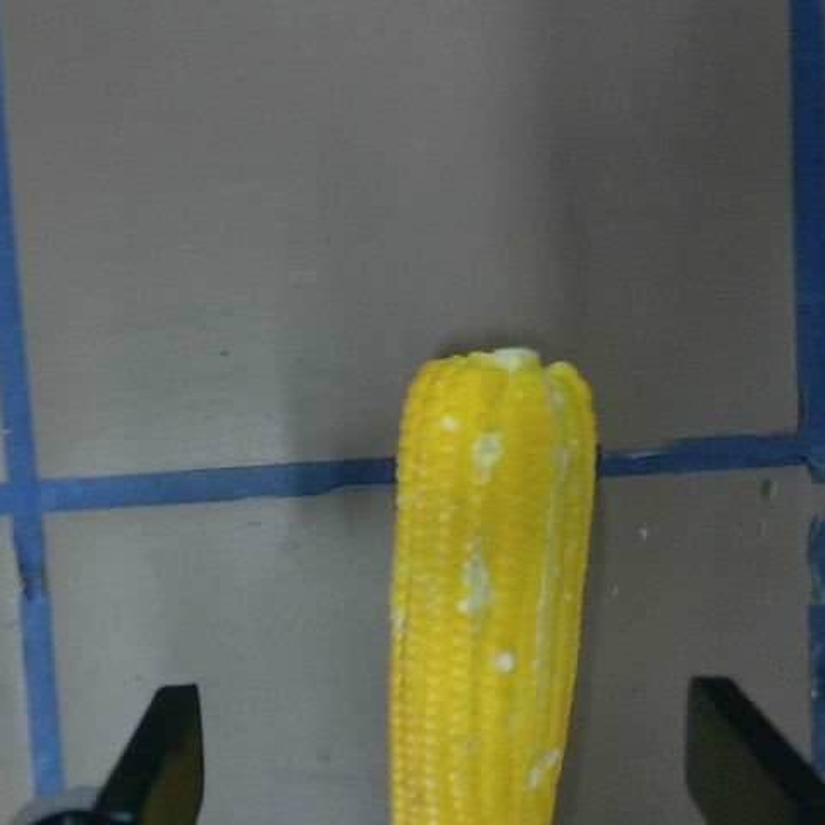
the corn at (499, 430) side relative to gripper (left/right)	right
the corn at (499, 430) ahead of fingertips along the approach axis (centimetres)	3
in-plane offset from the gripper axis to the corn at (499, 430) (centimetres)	right by 2, up by 5
